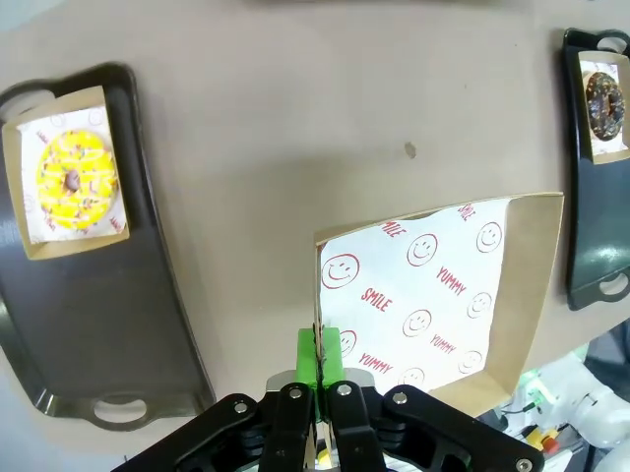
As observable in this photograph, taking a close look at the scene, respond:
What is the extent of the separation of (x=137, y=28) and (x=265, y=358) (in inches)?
15.06

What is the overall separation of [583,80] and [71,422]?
82.7 cm

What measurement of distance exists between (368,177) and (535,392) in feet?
2.213

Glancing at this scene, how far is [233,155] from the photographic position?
0.326 metres

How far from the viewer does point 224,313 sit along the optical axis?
1.208 feet

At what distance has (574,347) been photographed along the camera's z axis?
0.469 meters

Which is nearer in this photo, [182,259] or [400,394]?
[400,394]

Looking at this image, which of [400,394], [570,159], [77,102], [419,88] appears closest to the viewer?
[400,394]

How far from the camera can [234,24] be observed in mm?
291

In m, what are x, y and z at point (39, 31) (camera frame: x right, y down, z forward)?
(-0.303, -0.231, 0.256)

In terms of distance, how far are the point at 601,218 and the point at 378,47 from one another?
1.320ft

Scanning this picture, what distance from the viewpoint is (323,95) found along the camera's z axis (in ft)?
1.055

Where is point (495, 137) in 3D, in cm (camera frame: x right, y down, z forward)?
(20.4, -11.7, 35.4)

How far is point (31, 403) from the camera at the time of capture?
34.1cm

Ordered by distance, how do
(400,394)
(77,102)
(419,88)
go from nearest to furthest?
1. (400,394)
2. (77,102)
3. (419,88)

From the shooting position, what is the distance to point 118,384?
1.228ft

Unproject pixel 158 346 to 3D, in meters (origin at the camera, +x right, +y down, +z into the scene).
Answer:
(-0.176, 0.120, 0.367)

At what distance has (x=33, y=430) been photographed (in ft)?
1.266

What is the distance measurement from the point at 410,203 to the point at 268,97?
0.179 meters

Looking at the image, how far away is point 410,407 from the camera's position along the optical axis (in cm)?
9.2

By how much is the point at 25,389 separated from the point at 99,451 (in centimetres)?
15.3

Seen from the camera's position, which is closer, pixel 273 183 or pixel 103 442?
pixel 273 183

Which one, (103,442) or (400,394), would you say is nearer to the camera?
(400,394)
